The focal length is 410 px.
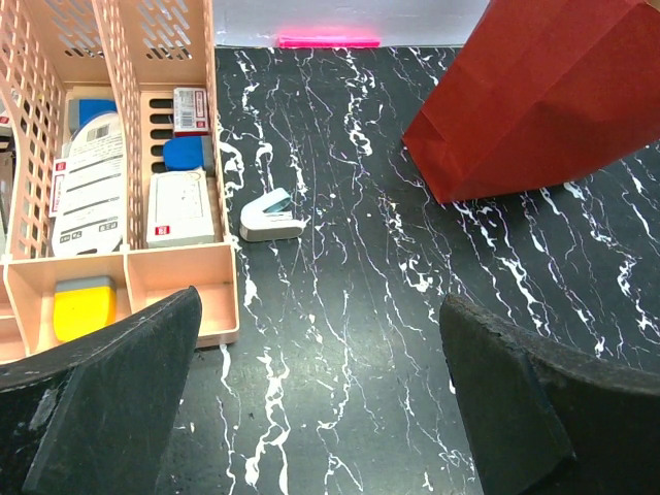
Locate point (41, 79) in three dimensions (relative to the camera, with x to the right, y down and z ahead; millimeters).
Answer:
(-275, -167, 390)

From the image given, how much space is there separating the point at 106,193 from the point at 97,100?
0.143 metres

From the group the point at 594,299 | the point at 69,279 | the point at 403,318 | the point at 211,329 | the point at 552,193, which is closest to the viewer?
the point at 69,279

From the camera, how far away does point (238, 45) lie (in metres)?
0.562

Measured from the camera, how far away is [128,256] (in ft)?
1.027

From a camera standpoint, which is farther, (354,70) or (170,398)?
(354,70)

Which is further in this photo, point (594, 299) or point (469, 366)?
point (594, 299)

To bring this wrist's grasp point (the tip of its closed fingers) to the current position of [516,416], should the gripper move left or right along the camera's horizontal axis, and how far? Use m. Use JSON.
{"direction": "right", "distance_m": 0.045}

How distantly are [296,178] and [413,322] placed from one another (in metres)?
0.212

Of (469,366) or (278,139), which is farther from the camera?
(278,139)

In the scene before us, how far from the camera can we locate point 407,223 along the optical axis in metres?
0.487

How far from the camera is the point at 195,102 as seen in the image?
47.1 centimetres

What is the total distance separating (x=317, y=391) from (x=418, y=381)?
0.341 feet

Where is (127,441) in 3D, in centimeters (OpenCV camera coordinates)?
(-4.7, 4.6, 9.7)

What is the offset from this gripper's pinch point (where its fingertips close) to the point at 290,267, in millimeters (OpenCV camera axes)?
(-32, -1, 281)

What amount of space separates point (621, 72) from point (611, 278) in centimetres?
29.2

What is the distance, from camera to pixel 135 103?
17.17 inches

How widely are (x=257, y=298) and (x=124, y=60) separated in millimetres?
262

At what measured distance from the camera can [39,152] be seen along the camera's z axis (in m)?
0.368

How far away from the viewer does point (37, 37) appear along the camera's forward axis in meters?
0.388

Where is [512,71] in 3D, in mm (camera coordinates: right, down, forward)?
(181, -171, 383)

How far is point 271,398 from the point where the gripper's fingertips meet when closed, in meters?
0.253

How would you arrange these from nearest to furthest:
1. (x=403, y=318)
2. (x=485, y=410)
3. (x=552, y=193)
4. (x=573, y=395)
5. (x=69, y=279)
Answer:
(x=573, y=395)
(x=485, y=410)
(x=69, y=279)
(x=403, y=318)
(x=552, y=193)

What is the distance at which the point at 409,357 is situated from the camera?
414 millimetres

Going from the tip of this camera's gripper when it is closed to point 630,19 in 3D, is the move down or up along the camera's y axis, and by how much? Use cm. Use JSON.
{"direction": "up", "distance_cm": 19.1}

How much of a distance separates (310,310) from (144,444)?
31.0 cm

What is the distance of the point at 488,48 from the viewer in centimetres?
40.2
